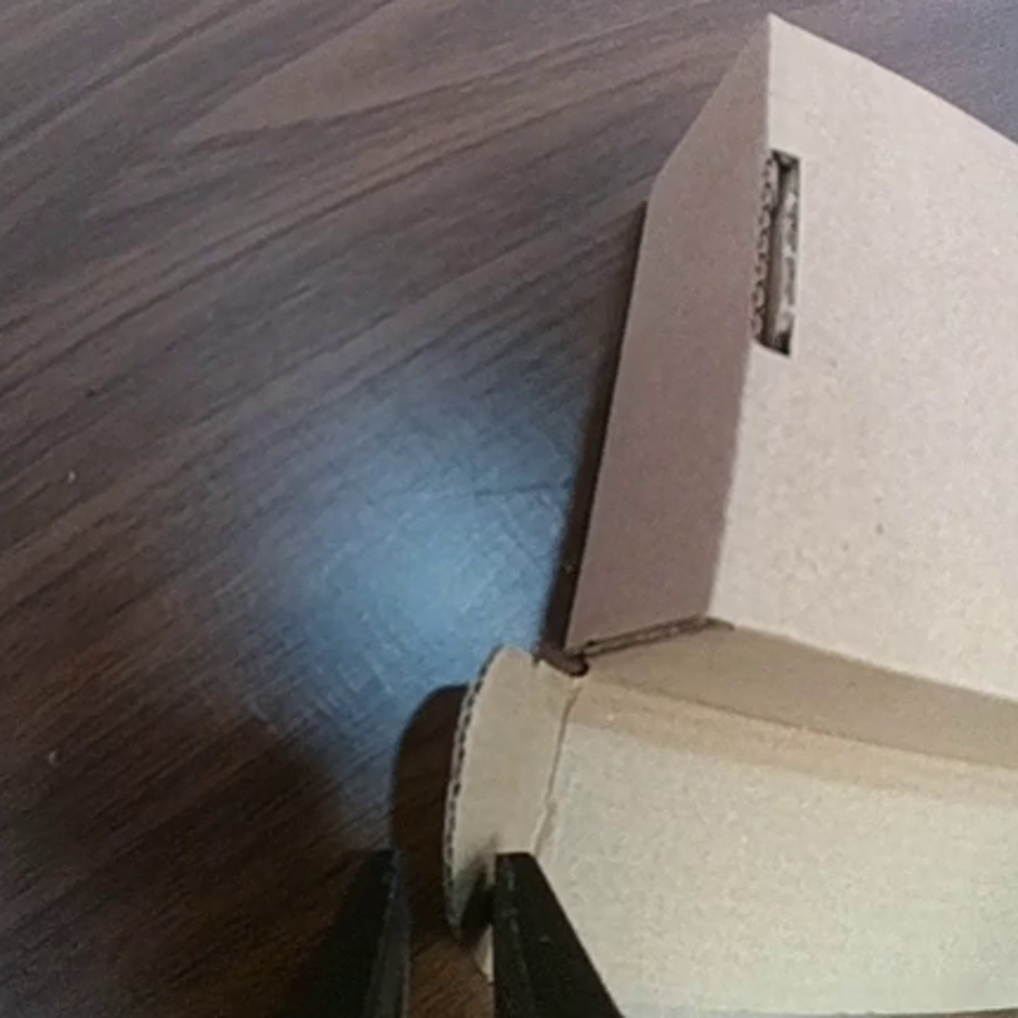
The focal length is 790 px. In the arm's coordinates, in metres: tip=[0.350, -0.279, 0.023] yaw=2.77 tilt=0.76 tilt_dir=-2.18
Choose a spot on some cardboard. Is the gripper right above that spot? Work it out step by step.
Cardboard: pixel (856, 768)
Going straight down, the gripper lands at: (432, 870)
Offset right in the picture ≈ 0.072 m
Offset up in the picture ≈ 0.011 m
Picture right, in the arm's axes = (cos(yaw), sin(yaw)) = (cos(2.77), sin(2.77)) = (-0.932, 0.363)
Picture up, in the arm's axes = (-sin(yaw), cos(yaw)) = (-0.363, -0.932)
Move = offset right × picture right + offset up × picture up = 0.072 × (-0.932, 0.363) + 0.011 × (-0.363, -0.932) = (-0.071, 0.016) m
New position = tip + move = (0.350, -0.279) + (-0.071, 0.016) = (0.279, -0.263) m
Length of the move = √((-0.071)² + 0.016²) = 0.073 m
Lined up (within 0.02 m)? 0.073 ≥ 0.02, so no
